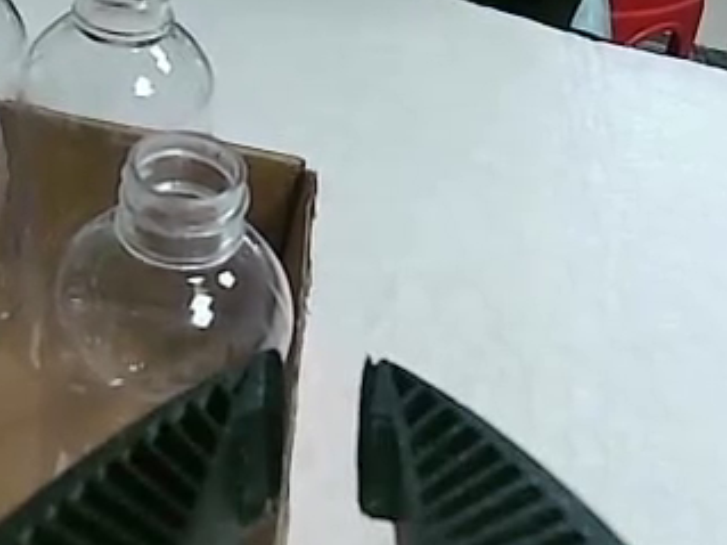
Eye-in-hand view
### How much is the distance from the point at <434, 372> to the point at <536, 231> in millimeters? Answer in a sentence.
In the real scene, the point at <434, 372> and the point at <536, 231> are separated by 81 mm, point to point.

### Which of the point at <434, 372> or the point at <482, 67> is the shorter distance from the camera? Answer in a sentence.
Looking at the point at <434, 372> and the point at <482, 67>, what sits nearer the lens is the point at <434, 372>.

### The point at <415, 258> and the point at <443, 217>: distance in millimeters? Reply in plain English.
Straight-line distance, the point at <415, 258> to the point at <443, 217>: 25 mm.

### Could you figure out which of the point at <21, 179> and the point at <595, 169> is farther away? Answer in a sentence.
Out of the point at <21, 179> and the point at <595, 169>, the one further from the camera is the point at <595, 169>.

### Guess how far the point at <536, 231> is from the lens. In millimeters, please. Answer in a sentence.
From the lens, the point at <536, 231> is about 344 mm away.

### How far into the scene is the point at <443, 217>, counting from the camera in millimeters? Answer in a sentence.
The camera is separated from the point at <443, 217> by 338 mm.

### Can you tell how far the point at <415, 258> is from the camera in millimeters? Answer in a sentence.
The depth at the point at <415, 258> is 321 mm.

